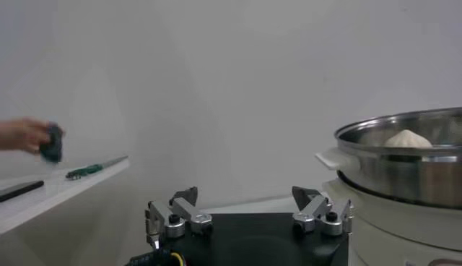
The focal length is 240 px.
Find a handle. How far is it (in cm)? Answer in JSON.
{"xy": [336, 159], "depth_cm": 37.1}
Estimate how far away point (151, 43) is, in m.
0.637
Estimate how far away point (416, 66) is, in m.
0.650
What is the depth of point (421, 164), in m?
0.274
